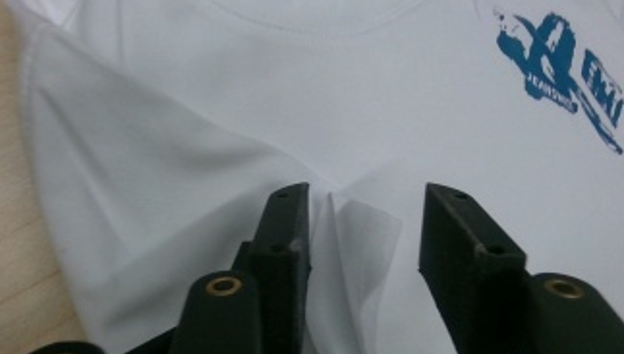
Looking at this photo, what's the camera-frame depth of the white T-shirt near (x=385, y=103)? Roughly 15.4cm from the viewpoint.
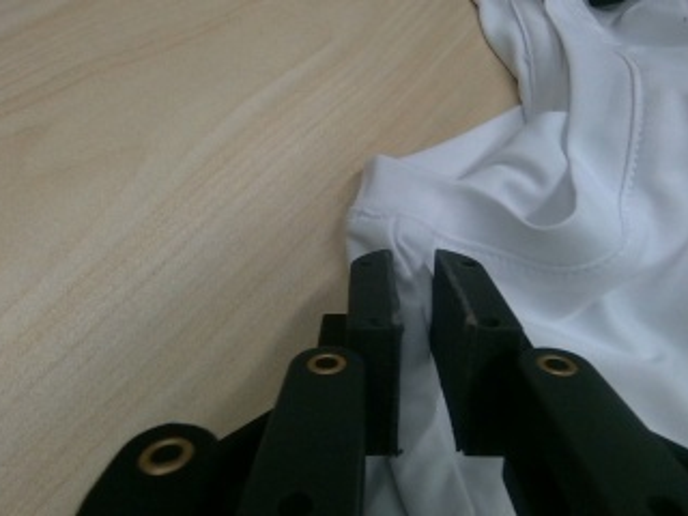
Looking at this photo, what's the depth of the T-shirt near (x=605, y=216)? Roughly 9.4cm from the viewpoint.
